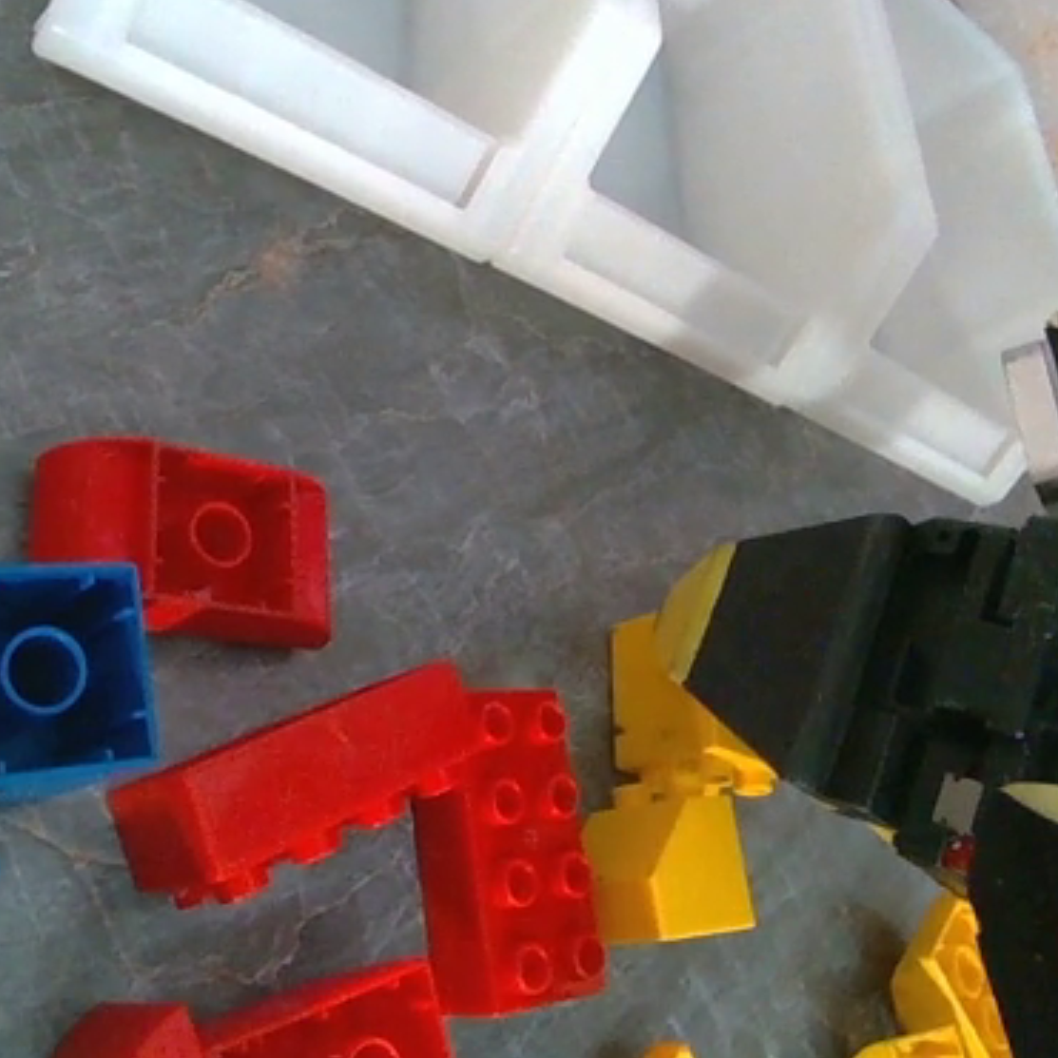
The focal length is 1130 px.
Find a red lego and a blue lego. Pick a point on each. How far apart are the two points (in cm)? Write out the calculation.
Red lego: pixel (223, 531), depth ~ 22.0 cm
Blue lego: pixel (7, 665), depth ~ 16.8 cm
Gap across the image ~ 2.9 cm
Depth gap = 22.0 - 16.8 = 5.2 cm
Distance = sqrt(gap across the image**2 + depth gap**2) = sqrt(2.9**2 + 5.2**2) = 6.0 cm
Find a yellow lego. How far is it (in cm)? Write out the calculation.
Position in the image: (665, 856)
Edges: (595, 874), (738, 848)
Apparent span = sqrt((738 - 595)**2 + (874 - 848)**2) = 145 px
Physical span ~ 3.4 cm
Depth = focal length * physical span / apparent span = 1130 * 3.4 / 145 = 26.5 cm
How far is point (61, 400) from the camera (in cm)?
23.0
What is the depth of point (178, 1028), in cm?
16.8
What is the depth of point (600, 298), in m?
0.30
